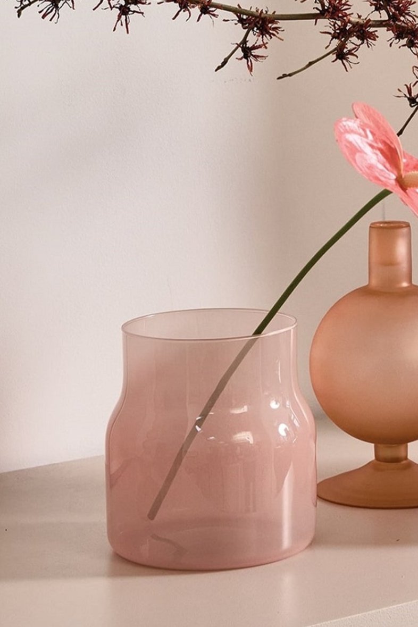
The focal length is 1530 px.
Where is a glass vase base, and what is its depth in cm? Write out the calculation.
Location: (208, 545)
Edges: (113, 546), (310, 541)
Size in the image = sqrt((310 - 113)^2 + (546 - 541)^2) = 197 px
Physical size ≈ 15.4 cm
Distance from the camera = focal length * physical size / size in the image = 1530 * 15.4 / 197 = 119.6 cm
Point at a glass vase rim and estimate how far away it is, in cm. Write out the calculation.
Location: (207, 340)
Edges: (121, 328), (296, 322)
Size in the image = sqrt((296 - 121)^2 + (328 - 322)^2) = 175 px
Physical size ≈ 13.9 cm
Distance from the camera = focal length * physical size / size in the image = 1530 * 13.9 / 175 = 121.5 cm
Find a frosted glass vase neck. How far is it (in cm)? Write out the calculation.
Location: (390, 255)
Edges: (389, 289), (390, 221)
Size in the image = sqrt((390 - 389)^2 + (289 - 221)^2) = 68 px
Physical size ≈ 5.9 cm
Distance from the camera = focal length * physical size / size in the image = 1530 * 5.9 / 68 = 132.8 cm
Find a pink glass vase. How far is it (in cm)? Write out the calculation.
Location: (224, 450)
Edges: (209, 311), (211, 568)
Size in the image = sqrt((211 - 209)^2 + (568 - 311)^2) = 257 px
Physical size ≈ 20.1 cm
Distance from the camera = focal length * physical size / size in the image = 1530 * 20.1 / 257 = 119.7 cm
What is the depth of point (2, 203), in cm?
143.1
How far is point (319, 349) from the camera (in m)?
1.335
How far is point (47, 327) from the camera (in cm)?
147.7
